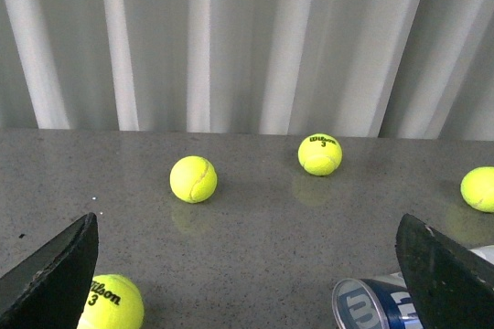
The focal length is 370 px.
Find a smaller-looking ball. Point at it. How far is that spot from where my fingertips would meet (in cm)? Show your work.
Where the fingertips would meet: at (242, 229), depth ≈ 10.2 cm
Smaller-looking ball: at (319, 149), depth ≈ 57.3 cm
Forward = object depth − fingertip depth = 57.3 − 10.2 = 47.1 cm
Right of the fingertips ≈ 16.2 cm
Down from the fingertips ≈ -2.6 cm
Straight-line distance = √(forward² + right² + down²) = √(47.1² + 16.2² + (-2.6)²) = 49.9 cm
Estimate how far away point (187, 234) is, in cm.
47.7
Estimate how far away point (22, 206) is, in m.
0.504
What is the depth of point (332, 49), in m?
0.644
